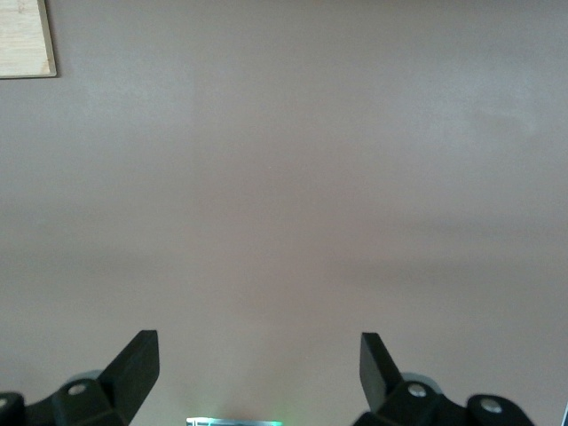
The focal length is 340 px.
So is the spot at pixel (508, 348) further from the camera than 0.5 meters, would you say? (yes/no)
yes
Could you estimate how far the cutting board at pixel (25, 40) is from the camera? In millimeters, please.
approx. 530 millimeters
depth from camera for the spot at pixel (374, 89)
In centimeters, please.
approx. 55.6 centimeters
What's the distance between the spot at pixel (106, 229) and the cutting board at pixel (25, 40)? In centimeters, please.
approx. 32.0 centimeters
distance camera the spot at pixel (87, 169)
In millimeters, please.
approx. 586 millimeters
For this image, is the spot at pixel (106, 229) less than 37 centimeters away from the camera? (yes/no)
no
